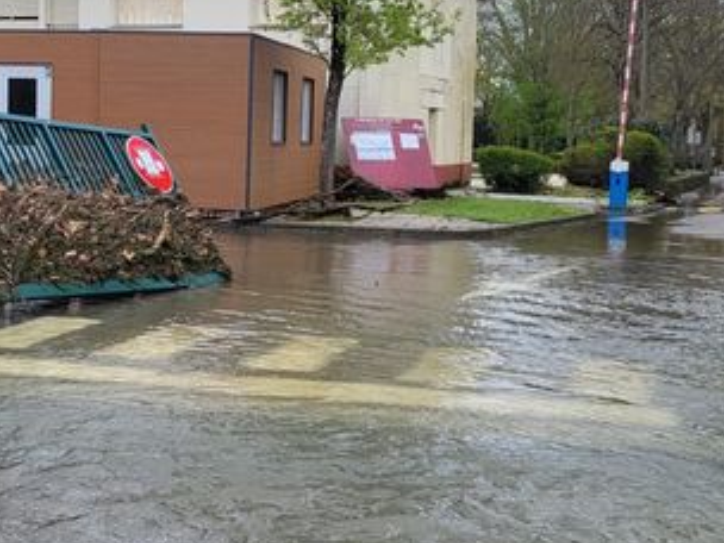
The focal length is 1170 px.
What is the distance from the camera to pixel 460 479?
5.13m

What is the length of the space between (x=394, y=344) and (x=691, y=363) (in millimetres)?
2018

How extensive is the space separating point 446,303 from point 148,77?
10.6 meters

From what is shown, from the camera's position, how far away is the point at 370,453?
5494mm

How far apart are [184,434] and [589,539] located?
209 cm

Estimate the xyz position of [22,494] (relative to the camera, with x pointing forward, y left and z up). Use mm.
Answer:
(4727, 1378, -905)

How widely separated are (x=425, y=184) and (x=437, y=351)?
18.6 metres

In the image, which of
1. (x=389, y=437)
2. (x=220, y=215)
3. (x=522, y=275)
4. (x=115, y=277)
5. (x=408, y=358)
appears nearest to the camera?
(x=389, y=437)

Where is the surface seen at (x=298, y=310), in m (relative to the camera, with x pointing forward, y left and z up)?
(9.98, 0.54, -0.33)

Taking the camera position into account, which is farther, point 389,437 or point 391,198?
point 391,198

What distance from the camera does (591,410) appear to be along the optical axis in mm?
6536

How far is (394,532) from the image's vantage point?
4.46m

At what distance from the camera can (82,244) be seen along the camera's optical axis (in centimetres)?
959

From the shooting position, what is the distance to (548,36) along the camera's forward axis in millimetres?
44851

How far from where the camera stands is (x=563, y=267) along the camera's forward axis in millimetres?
14355

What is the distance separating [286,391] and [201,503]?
2.07 meters

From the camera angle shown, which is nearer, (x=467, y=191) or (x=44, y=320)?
(x=44, y=320)

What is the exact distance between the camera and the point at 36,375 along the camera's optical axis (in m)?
6.96

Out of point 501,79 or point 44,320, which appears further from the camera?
point 501,79

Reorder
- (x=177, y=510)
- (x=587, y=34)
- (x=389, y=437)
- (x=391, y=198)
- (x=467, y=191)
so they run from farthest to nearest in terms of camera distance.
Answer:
(x=587, y=34)
(x=467, y=191)
(x=391, y=198)
(x=389, y=437)
(x=177, y=510)

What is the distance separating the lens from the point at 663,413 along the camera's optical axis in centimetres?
656

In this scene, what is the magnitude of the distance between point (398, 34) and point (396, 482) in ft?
51.7

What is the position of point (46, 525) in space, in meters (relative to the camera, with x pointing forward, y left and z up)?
(4.39, 1.19, -0.95)
